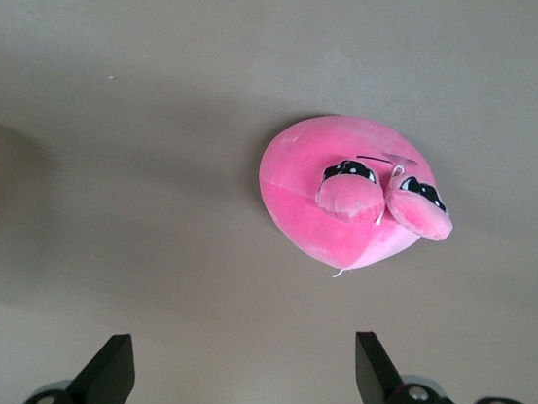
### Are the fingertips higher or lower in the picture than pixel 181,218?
The fingertips are lower in the picture.

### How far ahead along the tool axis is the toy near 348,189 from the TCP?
12.2 cm or so.

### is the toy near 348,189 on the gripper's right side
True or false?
true

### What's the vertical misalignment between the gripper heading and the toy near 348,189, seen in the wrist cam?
Move 5.5 cm up.

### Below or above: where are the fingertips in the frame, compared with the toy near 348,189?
In the frame, the fingertips are below the toy near 348,189.

